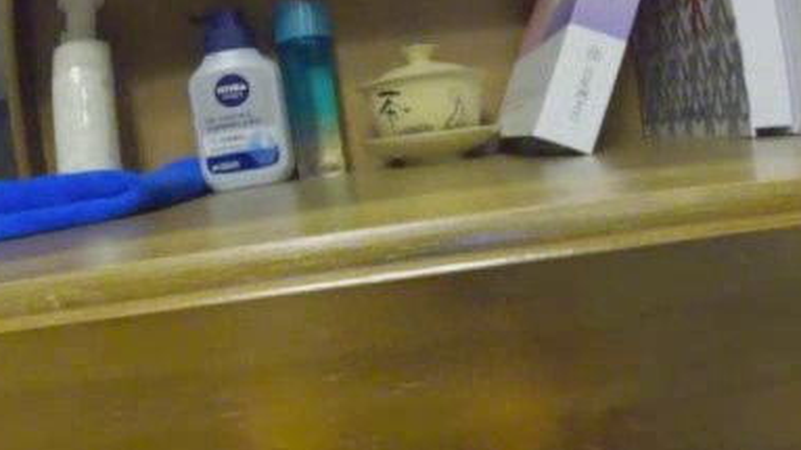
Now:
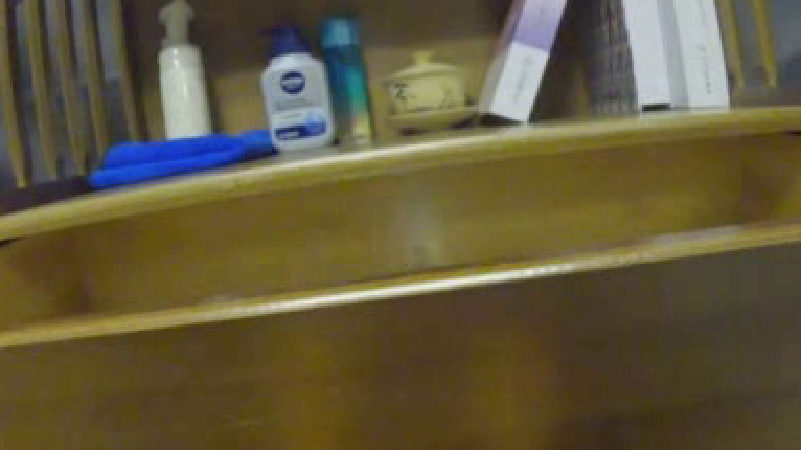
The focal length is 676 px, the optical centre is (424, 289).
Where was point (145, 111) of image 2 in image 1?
[37, 134]
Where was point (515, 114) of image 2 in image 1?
[572, 137]
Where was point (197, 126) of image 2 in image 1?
[99, 154]
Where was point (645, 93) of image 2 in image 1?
[760, 110]
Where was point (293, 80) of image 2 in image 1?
[233, 87]
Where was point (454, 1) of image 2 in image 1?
out of view
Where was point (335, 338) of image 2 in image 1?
moved
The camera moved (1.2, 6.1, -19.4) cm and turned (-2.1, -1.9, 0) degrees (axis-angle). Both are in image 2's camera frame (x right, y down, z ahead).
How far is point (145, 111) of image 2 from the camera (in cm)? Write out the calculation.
Match in image 1: (37, 134)
Lens distortion: too large to triangulate
Depth by eye ~ 65.0 cm
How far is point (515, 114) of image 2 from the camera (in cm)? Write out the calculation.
Match in image 1: (572, 137)
Lens distortion: too large to triangulate
Depth by eye ~ 48.6 cm
